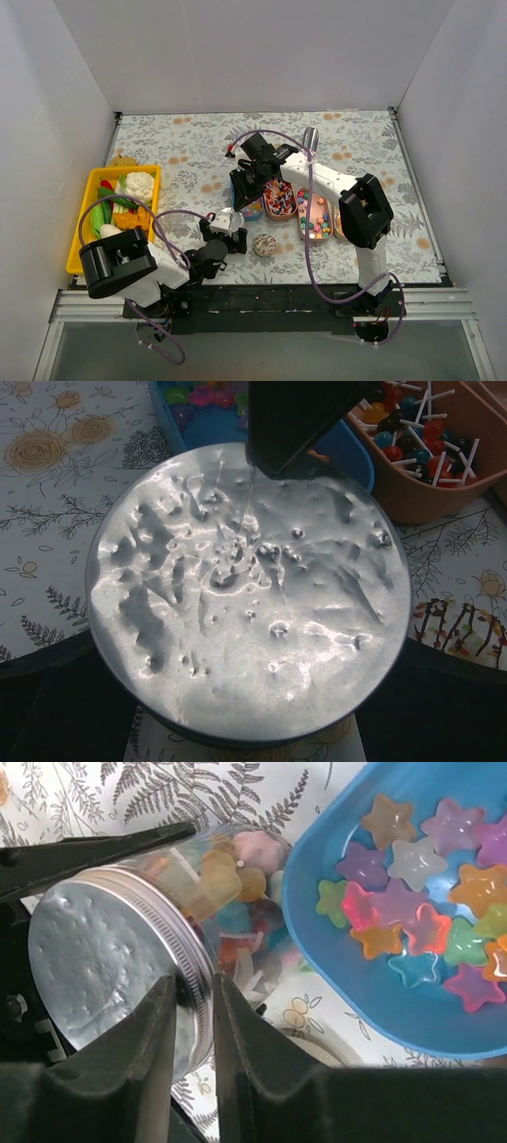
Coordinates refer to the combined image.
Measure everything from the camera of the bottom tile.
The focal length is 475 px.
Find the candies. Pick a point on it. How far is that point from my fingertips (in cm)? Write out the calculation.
Where the fingertips would meet: pixel (194, 984), depth ≈ 14.9 cm
Candies: pixel (484, 886), depth ≈ 17.4 cm
Forward = object depth − fingertip depth = 17.4 − 14.9 = 2.5 cm
Right of the fingertips ≈ 10.7 cm
Down from the fingertips ≈ -3.2 cm
Distance = √(forward² + right² + down²) = √(2.5² + 10.7² + (-3.2)²) = 11.4 cm
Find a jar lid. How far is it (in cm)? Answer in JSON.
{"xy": [104, 978], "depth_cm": 16.8}
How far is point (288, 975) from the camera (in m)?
0.251
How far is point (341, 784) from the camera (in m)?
0.198
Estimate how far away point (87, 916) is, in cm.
16.2
